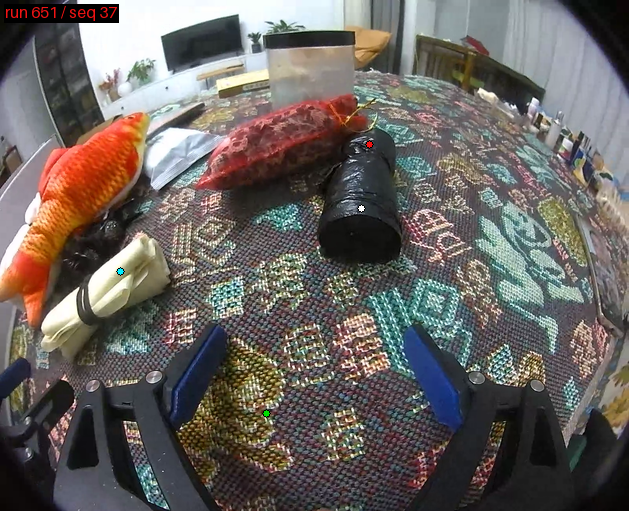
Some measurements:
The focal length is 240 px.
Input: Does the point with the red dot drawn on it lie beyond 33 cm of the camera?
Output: no
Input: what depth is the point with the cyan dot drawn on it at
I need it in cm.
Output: 10.2 cm from the camera.
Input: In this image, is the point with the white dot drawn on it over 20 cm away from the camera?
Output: no
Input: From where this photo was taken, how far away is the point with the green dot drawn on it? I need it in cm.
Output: About 9.0 cm from the camera.
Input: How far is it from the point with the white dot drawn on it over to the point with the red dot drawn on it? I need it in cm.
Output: My estimate is 6.5 cm.
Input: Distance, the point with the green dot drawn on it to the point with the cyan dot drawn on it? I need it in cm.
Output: I'd say 10.5 cm.
